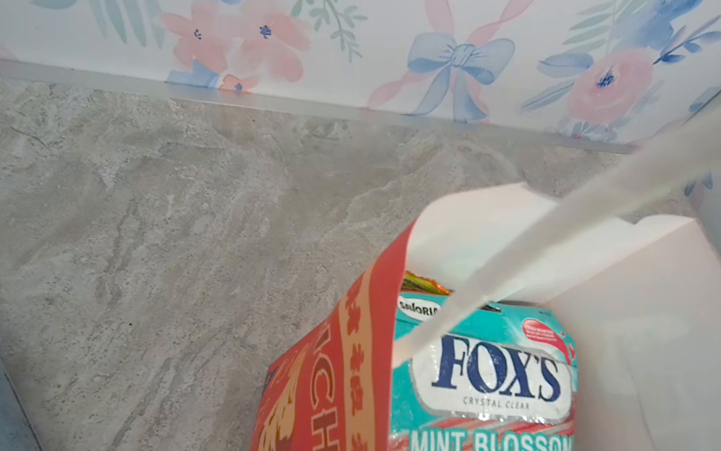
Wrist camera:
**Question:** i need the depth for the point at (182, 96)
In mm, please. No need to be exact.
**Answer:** 488

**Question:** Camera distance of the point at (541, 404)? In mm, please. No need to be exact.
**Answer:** 194

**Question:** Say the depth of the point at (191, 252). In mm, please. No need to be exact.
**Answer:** 392

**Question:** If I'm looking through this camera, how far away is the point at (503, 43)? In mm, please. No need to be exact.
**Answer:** 569

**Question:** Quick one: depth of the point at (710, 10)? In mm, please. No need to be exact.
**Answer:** 598

